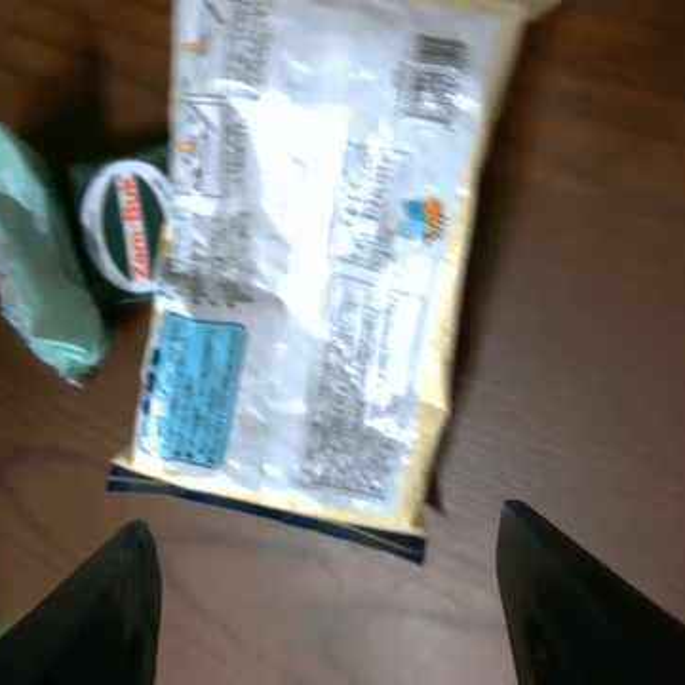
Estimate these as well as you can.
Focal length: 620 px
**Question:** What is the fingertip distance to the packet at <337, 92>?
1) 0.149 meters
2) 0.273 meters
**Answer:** 1

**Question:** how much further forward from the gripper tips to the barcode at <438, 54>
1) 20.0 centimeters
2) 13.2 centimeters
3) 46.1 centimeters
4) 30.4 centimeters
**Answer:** 2

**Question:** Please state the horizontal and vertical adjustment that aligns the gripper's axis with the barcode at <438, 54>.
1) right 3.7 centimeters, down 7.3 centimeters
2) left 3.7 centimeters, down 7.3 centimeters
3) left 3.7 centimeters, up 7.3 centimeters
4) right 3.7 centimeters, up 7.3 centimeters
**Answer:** 4

